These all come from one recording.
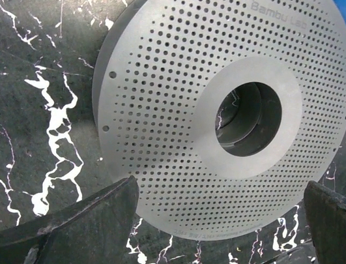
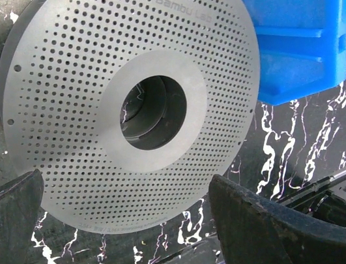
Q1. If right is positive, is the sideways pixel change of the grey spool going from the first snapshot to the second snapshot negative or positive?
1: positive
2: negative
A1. 2

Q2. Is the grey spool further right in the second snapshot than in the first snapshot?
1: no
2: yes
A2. 1

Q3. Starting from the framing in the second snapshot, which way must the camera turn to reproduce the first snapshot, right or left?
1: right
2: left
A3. 2

